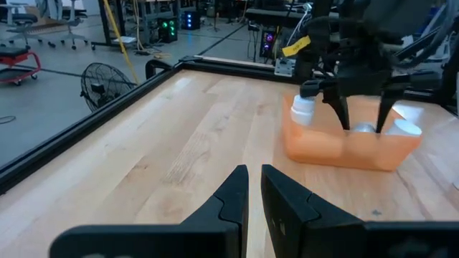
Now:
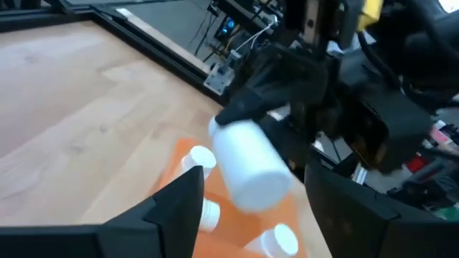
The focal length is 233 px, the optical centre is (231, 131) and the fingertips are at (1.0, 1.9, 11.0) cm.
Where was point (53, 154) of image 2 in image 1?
[208, 134]
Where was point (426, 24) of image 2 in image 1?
out of view
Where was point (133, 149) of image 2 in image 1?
[250, 122]
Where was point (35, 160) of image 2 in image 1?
[202, 139]
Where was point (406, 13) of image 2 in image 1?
out of view
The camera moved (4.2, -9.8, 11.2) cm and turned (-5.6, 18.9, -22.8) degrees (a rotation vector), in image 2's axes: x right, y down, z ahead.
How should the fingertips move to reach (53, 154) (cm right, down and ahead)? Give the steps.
In image 1: (208, 134)
Lens distortion: small
With the camera's turn undone = (208, 134) rotated by (5.6, -18.9, 22.8) degrees = (132, 84)
Parallax in x = 132 - 53 = 79 px
Pixels from centre = 132 - 231 = -99 px
Depth = (focal length * move right - pixels from centre * move ahead) / parallax = (233 * 4.2 - (-99) * 11.2) / 79 = (978.6 - (-1108.8)) / 79 = 2087.4 / 79 = 26.4 cm
Right of the camera ~ -20.4 cm
Down from the camera ~ 2.7 cm
From the fingertips = (right, down, depth) - fingertips = (-20.4, 2.7, 26.4) - (1.0, 1.9, 11.0) = (-21.4, 0.8, 15.4) cm
Would the fingertips close on that exact spot? no
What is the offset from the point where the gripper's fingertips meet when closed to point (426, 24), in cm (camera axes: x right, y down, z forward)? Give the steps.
In image 1: out of view, so can't triangulate
Depth by eye ~ 18.1 cm
Right of the camera ~ 15.3 cm
Down from the camera ~ -8.5 cm
From the fingertips = (right, down, depth) - fingertips = (15.3, -8.5, 18.1) - (1.0, 1.9, 11.0) = (14.3, -10.4, 7.1) cm
Would the fingertips close on that exact spot? no
